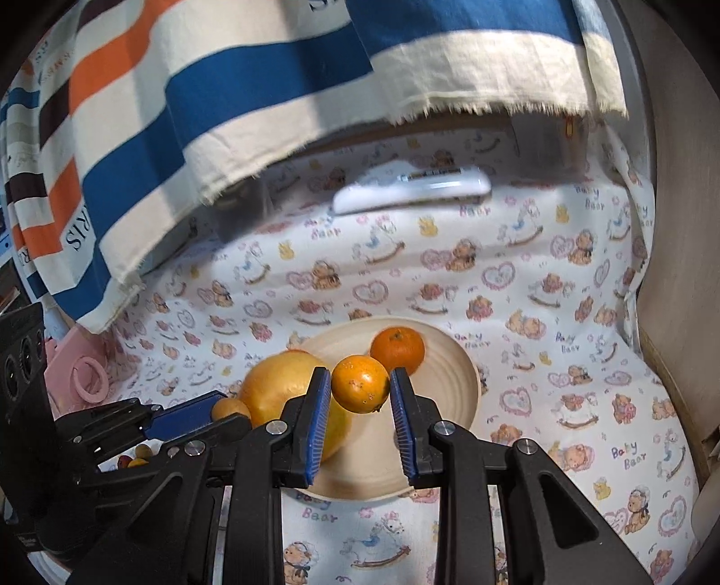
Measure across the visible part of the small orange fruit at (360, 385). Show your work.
Actual size ≈ 2.8 cm
Endpoints: (360, 355), (360, 414)
Size in the image = 414 - 355 = 59 px
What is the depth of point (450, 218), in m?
0.214
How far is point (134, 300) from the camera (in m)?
0.331
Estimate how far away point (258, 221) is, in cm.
29.0
